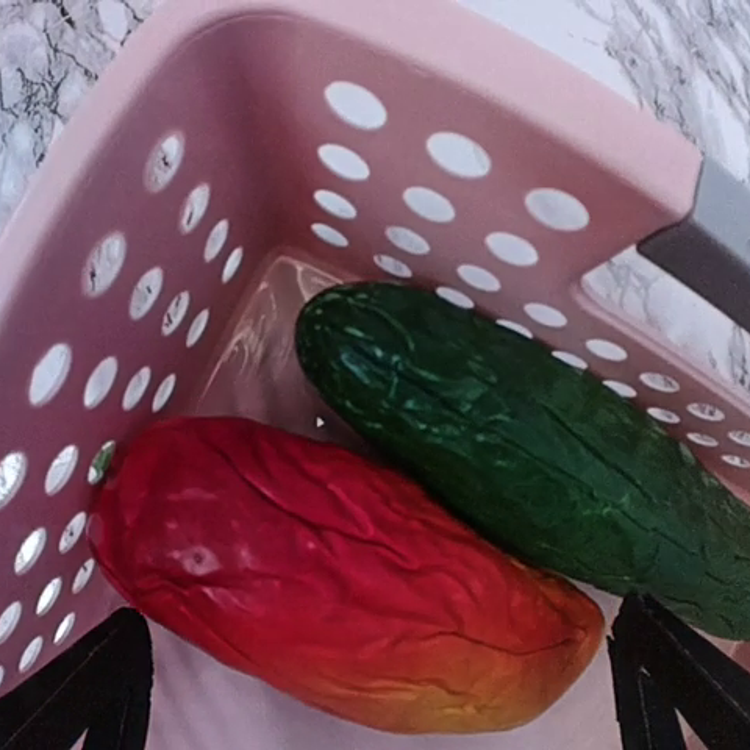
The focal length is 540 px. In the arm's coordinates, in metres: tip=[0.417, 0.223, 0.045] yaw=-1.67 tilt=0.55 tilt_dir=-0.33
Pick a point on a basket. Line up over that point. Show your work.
Basket: pixel (422, 178)
Where the gripper would land: (379, 643)
Offset right in the picture ≈ 0.002 m
Offset up in the picture ≈ 0.077 m
Picture right, in the arm's axes = (cos(yaw), sin(yaw)) = (cos(-1.67), sin(-1.67)) = (-0.099, -0.995)
Picture up, in the arm's axes = (-sin(yaw), cos(yaw)) = (0.995, -0.099)
Move = offset right * picture right + offset up * picture up = 0.002 * (-0.099, -0.995) + 0.077 * (0.995, -0.099) = (0.076, -0.010) m
Target = tip + move = (0.417, 0.223) + (0.076, -0.010) = (0.493, 0.213) m
Length of the move = sqrt(0.076^2 + (-0.010)^2) = 0.077 m
Lined up before the move (within 0.02 m)? 0.077 >= 0.02, so no
